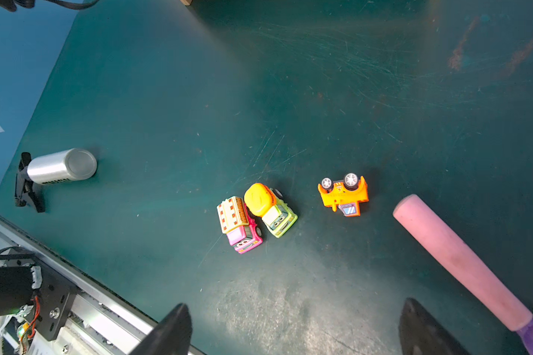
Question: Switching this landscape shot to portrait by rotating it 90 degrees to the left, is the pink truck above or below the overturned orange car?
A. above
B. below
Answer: B

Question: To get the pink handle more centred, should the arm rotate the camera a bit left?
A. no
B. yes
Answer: A

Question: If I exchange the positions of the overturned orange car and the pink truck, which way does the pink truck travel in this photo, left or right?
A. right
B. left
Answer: A

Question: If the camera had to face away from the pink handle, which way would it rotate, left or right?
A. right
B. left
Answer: B

